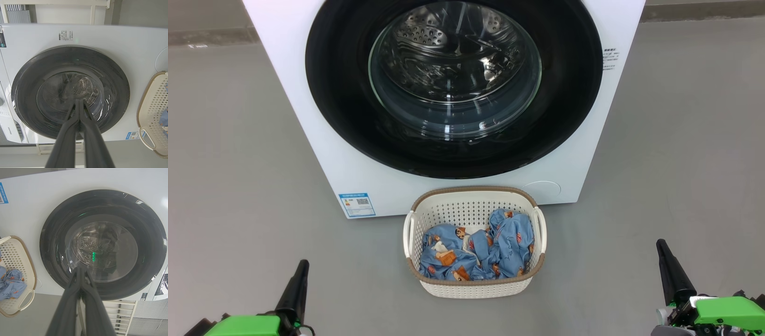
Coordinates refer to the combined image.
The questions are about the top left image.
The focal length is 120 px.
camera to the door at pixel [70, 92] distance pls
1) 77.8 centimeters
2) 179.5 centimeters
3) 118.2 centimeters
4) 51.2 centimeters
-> 4) 51.2 centimeters
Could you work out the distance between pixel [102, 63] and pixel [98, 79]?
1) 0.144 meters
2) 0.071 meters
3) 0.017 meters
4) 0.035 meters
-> 2) 0.071 meters
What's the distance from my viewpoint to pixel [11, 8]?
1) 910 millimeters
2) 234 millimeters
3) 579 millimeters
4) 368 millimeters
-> 1) 910 millimeters
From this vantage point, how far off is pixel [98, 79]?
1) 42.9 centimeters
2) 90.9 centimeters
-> 1) 42.9 centimeters
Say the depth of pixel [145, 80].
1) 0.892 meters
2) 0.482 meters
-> 2) 0.482 meters
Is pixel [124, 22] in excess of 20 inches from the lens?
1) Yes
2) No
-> 1) Yes
